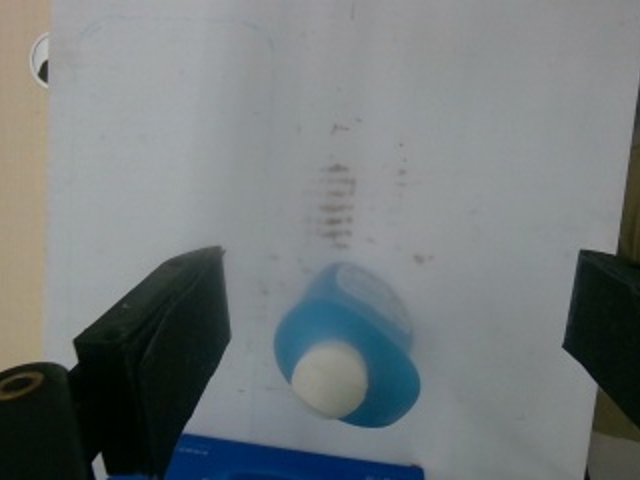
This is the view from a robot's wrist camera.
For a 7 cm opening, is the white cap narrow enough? yes
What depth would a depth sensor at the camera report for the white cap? 18.7 cm
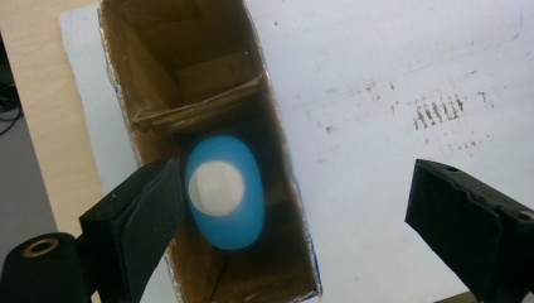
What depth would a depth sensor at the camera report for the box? 35.4 cm
